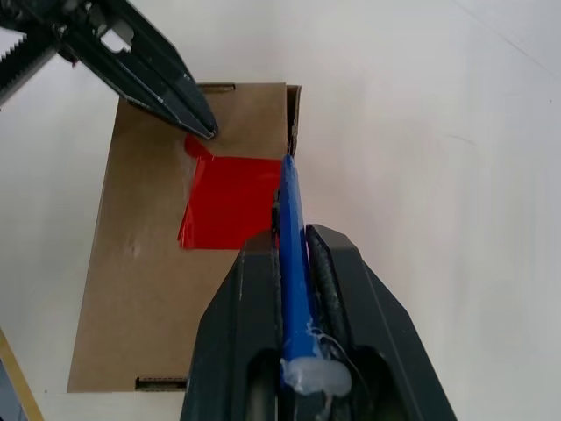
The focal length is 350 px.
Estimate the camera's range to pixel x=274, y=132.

~0.155 m.

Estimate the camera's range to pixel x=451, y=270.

~0.197 m.

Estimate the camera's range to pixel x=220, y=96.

~0.162 m.

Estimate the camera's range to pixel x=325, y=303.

~0.066 m.

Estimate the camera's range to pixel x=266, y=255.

~0.072 m.

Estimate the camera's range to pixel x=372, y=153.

~0.224 m.

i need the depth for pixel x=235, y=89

~0.163 m.

